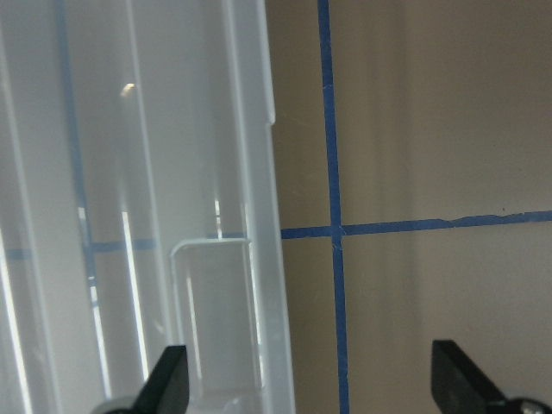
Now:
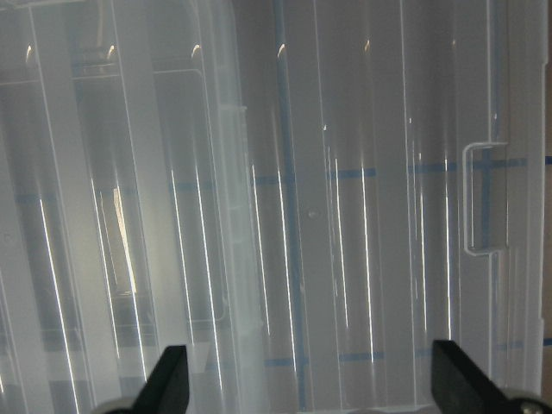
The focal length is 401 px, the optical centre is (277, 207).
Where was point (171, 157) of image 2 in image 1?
out of view
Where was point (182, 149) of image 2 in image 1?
out of view
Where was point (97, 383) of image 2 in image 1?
out of view
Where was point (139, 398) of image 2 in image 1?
on the gripper
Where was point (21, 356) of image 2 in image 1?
out of view
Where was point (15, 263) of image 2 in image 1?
out of view
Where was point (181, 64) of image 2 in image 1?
out of view
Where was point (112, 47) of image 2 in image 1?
out of view
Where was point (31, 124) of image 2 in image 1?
out of view
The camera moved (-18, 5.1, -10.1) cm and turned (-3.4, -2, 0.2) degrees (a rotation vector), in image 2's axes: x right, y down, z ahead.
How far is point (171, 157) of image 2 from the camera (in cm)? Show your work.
Match in image 1: out of view, so can't triangulate
Depth by eye ≈ 47.8 cm
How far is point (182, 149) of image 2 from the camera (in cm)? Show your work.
Match in image 1: out of view, so can't triangulate
Depth by eye ≈ 47.7 cm
